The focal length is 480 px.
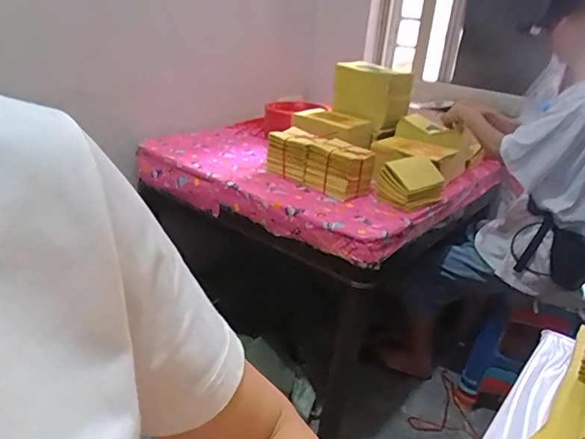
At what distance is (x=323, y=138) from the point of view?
5.014ft

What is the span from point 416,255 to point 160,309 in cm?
163.4

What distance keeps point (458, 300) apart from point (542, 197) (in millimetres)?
492

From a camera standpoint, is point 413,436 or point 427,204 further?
point 413,436

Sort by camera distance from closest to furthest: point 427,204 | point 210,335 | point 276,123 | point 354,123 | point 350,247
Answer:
point 210,335 < point 350,247 < point 427,204 < point 354,123 < point 276,123

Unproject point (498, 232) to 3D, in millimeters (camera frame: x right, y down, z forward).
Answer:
(731, 46, 1713)

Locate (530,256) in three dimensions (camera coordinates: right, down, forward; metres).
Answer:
(0.735, 0.114, 1.490)

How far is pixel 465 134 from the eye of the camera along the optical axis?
166.0 cm

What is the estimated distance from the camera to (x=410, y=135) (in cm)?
170.7

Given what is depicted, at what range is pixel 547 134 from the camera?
4.770 feet

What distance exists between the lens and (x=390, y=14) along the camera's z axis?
89.87 inches

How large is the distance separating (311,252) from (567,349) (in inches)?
28.36

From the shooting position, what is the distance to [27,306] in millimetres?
166

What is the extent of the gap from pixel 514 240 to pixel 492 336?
1.421 feet

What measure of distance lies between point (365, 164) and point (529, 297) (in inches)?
28.02

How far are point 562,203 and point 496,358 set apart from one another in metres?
0.658

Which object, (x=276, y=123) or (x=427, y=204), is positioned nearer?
(x=427, y=204)

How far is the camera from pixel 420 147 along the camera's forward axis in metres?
1.640

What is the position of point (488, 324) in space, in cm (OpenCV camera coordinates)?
(72.9, 39.1, 179.2)

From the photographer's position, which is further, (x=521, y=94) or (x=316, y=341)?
(x=521, y=94)

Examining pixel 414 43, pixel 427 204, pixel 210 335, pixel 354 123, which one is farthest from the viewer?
pixel 414 43

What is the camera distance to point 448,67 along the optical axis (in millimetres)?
2282

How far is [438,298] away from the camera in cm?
186.0
